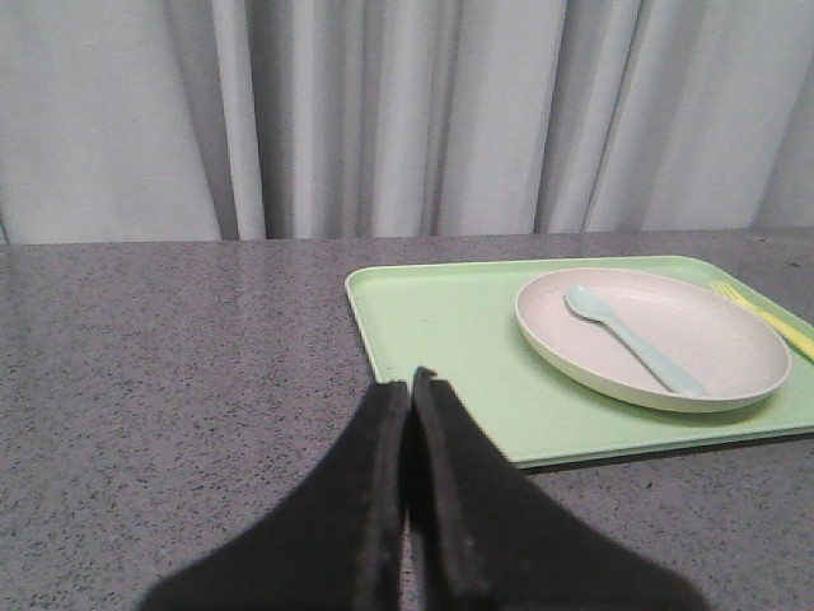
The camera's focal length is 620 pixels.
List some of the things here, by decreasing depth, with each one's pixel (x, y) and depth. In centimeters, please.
1. white curtain: [125, 120], 57.8 cm
2. light blue spoon: [581, 301], 54.1 cm
3. yellow fork: [785, 331], 52.8 cm
4. green tray: [457, 321], 52.2 cm
5. pale pink plate: [739, 358], 48.6 cm

